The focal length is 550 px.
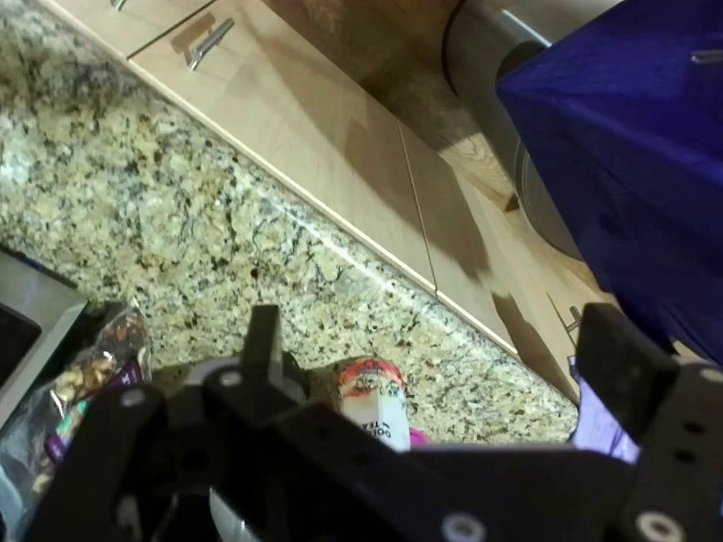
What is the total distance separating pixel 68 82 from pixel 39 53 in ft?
0.083

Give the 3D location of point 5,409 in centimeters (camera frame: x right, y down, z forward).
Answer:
(-23.7, 9.3, 35.5)

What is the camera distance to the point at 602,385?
5.96 inches

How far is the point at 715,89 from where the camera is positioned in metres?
0.352

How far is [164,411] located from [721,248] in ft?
1.109

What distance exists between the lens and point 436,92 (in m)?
1.261

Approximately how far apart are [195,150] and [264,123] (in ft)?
0.698

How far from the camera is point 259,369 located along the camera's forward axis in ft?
0.402

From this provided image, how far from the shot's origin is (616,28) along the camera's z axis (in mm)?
555

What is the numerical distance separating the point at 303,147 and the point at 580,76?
30.4 centimetres

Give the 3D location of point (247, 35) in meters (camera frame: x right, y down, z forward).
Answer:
(-0.176, -0.362, 0.839)

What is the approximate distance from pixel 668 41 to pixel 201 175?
1.412 feet

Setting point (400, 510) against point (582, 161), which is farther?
point (582, 161)

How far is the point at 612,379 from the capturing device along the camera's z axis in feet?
0.479

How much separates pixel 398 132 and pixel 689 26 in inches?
25.45

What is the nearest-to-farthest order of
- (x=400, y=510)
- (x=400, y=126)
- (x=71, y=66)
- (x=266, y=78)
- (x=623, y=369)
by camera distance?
(x=400, y=510) < (x=623, y=369) < (x=71, y=66) < (x=266, y=78) < (x=400, y=126)

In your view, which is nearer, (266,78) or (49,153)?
(49,153)

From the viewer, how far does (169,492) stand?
110 mm

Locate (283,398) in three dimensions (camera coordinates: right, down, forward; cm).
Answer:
(-1.5, 2.5, 10.6)

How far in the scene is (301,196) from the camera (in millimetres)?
470

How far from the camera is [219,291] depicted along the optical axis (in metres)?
0.503

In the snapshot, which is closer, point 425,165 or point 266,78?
point 266,78

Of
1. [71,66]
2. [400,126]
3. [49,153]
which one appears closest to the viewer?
[71,66]
